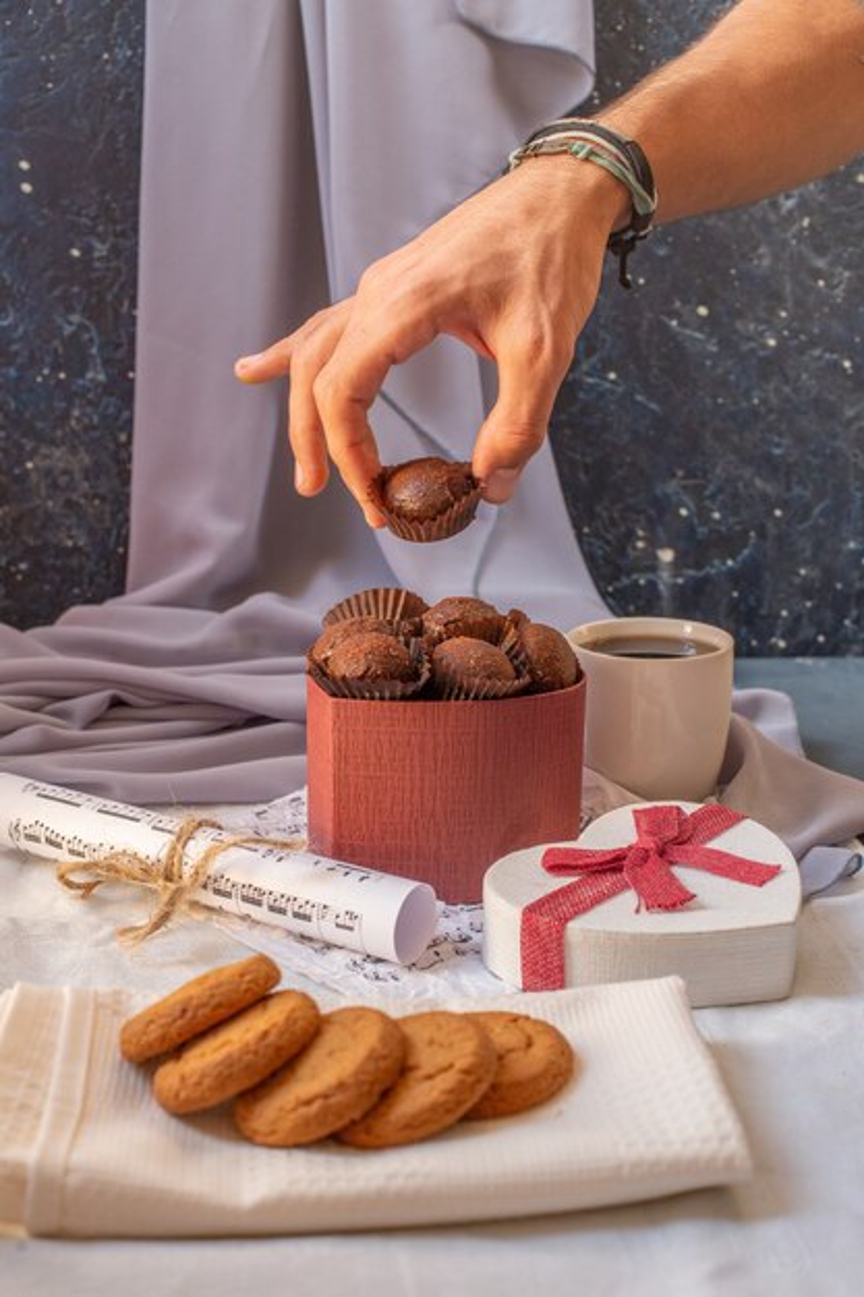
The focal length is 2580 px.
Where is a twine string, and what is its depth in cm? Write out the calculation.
Position in the image: (160, 873)
Opposite edges: (75, 894), (299, 838)
Apparent span = sqrt((299 - 75)^2 + (894 - 838)^2) = 231 px
True span ≈ 9.7 cm
Depth = focal length * true span / apparent span = 2580 * 9.7 / 231 = 108.3 cm
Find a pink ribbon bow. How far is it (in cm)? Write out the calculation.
Position in the image: (624, 875)
Opposite edges: (521, 937), (742, 817)
Apparent span = sqrt((742 - 521)^2 + (937 - 817)^2) = 251 px
True span ≈ 10.1 cm
Depth = focal length * true span / apparent span = 2580 * 10.1 / 251 = 103.8 cm
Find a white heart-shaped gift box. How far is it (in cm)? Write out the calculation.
Position in the image: (661, 939)
Opposite edges: (483, 906), (794, 927)
Apparent span = sqrt((794 - 483)^2 + (927 - 906)^2) = 312 px
True span ≈ 12.1 cm
Depth = focal length * true span / apparent span = 2580 * 12.1 / 312 = 100.1 cm
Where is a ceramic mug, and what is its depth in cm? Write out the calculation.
Position in the image: (655, 703)
Opposite edges: (639, 618), (676, 798)
Apparent span = sqrt((676 - 639)^2 + (798 - 618)^2) = 184 px
True span ≈ 8.5 cm
Depth = focal length * true span / apparent span = 2580 * 8.5 / 184 = 119.2 cm
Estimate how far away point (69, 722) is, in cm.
131.9
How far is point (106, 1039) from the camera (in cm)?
92.4
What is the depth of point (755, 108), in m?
1.235
